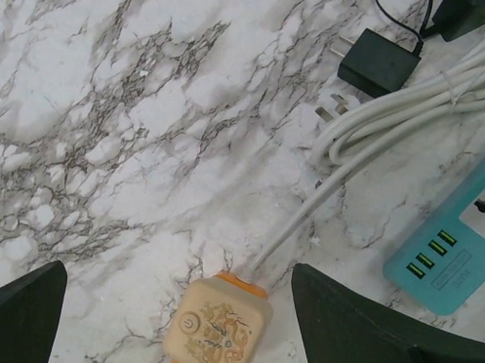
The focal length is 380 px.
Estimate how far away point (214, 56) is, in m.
0.35
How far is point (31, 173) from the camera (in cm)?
39.4
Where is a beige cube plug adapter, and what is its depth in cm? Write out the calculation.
Location: (223, 314)
Opposite edges: (178, 307), (257, 345)
Span in the image = √((257 - 178)² + (345 - 307)²) = 88 px
True span ≈ 5.5 cm
Depth = focal length × true span / span in the image = 380 × 5.5 / 88 = 23.8 cm
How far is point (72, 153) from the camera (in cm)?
38.3
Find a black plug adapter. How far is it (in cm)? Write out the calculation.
Location: (378, 65)
Opposite edges: (350, 49), (405, 82)
Span in the image = √((405 - 350)² + (82 - 49)²) = 64 px
True span ≈ 4.9 cm
Depth = focal length × true span / span in the image = 380 × 4.9 / 64 = 29.1 cm
